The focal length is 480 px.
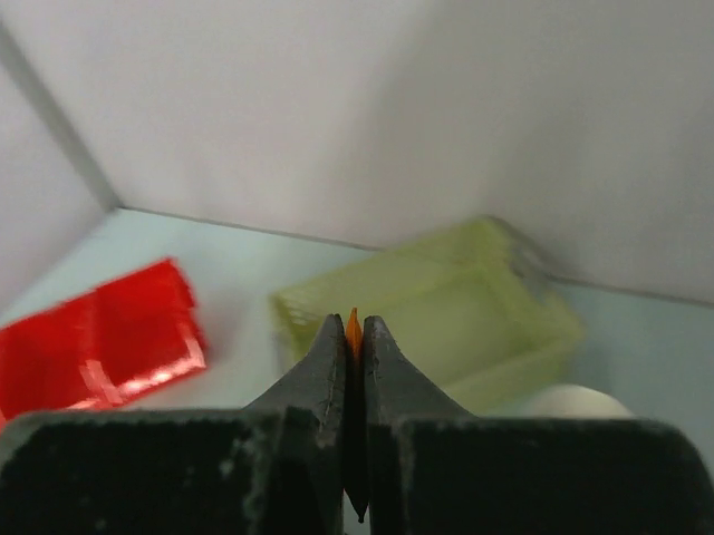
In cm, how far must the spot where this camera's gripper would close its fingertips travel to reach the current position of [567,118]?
42.9

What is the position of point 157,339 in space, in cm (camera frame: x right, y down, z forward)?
(-28.1, 10.2, 67.7)

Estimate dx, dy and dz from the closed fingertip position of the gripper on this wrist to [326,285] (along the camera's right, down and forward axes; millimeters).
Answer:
(-37, 5, 444)

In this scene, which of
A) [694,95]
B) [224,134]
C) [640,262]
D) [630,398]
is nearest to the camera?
[694,95]

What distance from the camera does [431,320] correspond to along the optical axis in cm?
60.1

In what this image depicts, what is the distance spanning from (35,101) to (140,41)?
309mm

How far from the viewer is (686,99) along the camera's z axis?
424mm

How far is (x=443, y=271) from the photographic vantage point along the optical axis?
632 mm

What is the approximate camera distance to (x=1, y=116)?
79.1 centimetres

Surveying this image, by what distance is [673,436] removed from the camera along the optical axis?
34 millimetres

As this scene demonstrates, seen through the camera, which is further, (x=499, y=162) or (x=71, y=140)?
(x=71, y=140)

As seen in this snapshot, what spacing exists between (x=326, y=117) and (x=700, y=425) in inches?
20.62

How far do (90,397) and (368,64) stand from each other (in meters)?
0.544

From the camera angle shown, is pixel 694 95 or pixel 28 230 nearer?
pixel 694 95

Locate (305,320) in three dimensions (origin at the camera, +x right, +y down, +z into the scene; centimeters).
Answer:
(-6.6, 6.8, 61.5)

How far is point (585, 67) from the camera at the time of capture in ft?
1.449

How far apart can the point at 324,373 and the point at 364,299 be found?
0.528 metres

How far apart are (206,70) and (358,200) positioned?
26.7 cm

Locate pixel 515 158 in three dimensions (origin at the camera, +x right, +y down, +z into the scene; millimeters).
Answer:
(178, -122, 536)

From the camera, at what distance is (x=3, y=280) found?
834 millimetres

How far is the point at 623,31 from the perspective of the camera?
0.410m

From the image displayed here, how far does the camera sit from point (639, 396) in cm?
48.0

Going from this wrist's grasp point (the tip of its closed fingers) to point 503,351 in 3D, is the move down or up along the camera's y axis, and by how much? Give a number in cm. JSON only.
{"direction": "down", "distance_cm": 7.8}

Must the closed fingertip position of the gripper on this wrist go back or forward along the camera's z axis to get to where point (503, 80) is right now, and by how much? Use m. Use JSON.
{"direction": "forward", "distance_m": 0.334}

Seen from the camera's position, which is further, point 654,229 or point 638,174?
point 654,229

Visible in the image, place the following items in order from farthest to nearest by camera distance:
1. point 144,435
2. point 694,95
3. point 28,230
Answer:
point 28,230
point 694,95
point 144,435

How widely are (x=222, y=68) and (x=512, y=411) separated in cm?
54.8
